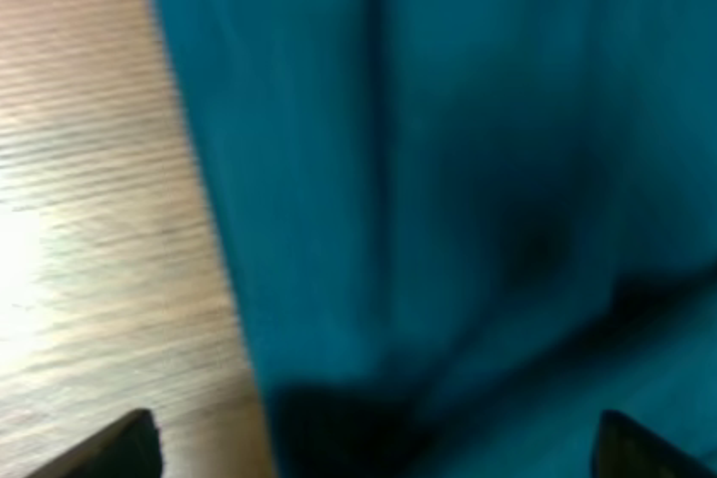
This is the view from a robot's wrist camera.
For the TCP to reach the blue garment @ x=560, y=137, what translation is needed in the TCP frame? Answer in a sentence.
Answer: Measured from the fingertips in the gripper frame, the blue garment lies 2.0 in right, 1.2 in up and 3.2 in forward.
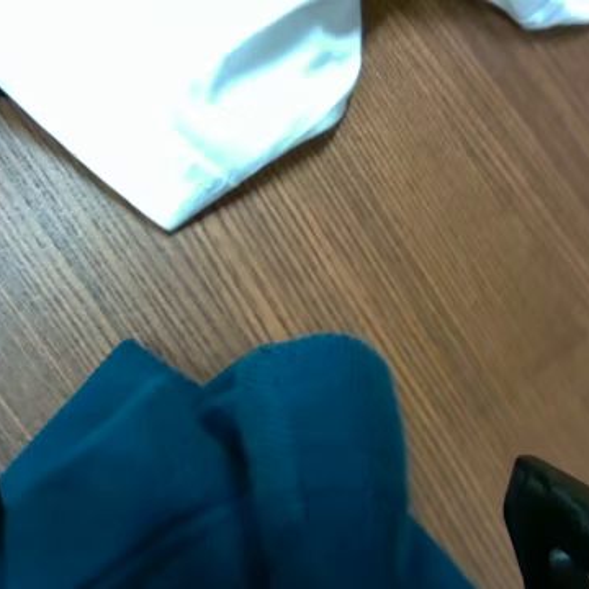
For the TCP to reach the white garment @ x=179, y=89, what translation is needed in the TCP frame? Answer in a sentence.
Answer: Measured from the fingertips in the gripper frame, the white garment @ x=179, y=89 lies 0.7 in left, 2.4 in up and 2.7 in forward.
